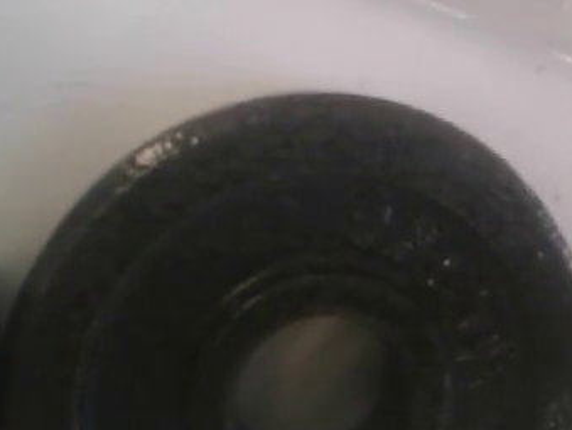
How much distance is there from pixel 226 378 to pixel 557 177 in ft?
0.216

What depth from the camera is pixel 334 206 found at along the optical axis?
0.122 m

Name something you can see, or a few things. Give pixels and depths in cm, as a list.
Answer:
- black plate (312, 380): 13.4 cm

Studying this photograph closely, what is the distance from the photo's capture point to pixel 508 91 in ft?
0.454

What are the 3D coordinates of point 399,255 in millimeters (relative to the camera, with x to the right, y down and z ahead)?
(17, 6, 125)

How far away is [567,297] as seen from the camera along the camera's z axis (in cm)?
13.2

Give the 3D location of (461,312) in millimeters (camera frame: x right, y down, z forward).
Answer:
(27, 15, 128)

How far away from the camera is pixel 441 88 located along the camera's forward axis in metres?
0.136

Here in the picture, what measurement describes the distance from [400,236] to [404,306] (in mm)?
11

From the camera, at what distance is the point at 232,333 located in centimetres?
12.3

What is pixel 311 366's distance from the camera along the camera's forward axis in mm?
134

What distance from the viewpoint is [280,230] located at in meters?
0.121

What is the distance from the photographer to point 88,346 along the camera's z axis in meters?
0.120

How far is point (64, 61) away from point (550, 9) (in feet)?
0.260

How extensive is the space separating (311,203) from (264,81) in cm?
2.3
